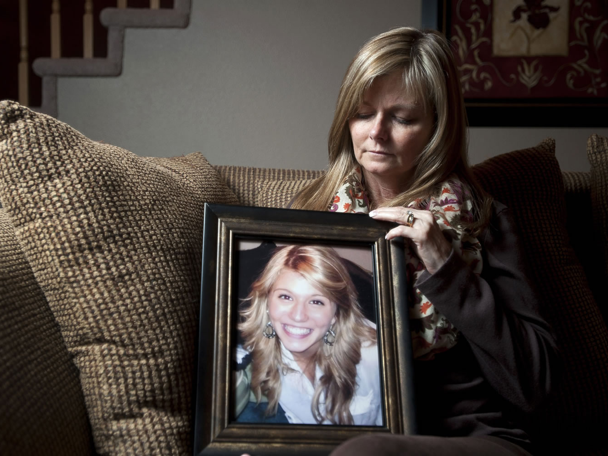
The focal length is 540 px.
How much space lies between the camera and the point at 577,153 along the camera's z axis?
2.22 meters

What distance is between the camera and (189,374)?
0.92 m

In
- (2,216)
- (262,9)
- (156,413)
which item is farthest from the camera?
(262,9)

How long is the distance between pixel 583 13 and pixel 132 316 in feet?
7.04

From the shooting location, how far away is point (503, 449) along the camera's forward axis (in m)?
0.90

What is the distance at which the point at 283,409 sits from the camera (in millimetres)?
882

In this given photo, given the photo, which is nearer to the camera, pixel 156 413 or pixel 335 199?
pixel 156 413

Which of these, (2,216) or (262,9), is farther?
(262,9)

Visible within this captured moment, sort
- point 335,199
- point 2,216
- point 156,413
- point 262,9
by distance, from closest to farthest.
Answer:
point 156,413
point 2,216
point 335,199
point 262,9

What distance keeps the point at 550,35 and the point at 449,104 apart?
4.22 ft

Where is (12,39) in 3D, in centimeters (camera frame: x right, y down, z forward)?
(-133, -86, 250)

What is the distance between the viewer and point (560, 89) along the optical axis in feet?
7.16

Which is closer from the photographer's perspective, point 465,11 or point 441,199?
point 441,199

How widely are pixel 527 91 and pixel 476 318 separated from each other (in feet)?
4.86

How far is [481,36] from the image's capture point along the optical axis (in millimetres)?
2166

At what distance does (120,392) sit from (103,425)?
0.22 feet

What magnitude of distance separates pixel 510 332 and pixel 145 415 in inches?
27.0

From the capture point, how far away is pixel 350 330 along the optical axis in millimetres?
957

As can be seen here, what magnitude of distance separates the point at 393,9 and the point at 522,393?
5.29ft

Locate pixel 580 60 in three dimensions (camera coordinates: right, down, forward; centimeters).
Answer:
(112, -68, 217)

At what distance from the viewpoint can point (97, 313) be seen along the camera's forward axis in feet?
2.87

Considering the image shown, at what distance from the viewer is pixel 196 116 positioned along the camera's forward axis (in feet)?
7.01

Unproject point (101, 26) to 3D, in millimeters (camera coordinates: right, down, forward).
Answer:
(-895, -892, 2410)
